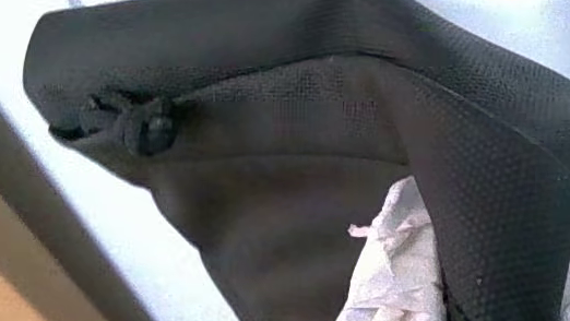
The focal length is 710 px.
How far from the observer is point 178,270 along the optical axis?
619 mm

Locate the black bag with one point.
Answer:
[325,140]

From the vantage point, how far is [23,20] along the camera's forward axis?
447 millimetres

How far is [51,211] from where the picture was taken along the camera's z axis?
0.562m

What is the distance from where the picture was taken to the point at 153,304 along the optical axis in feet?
2.167

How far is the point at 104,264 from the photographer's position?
2.025ft

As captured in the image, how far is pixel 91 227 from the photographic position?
0.583 m

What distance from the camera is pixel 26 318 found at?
476mm
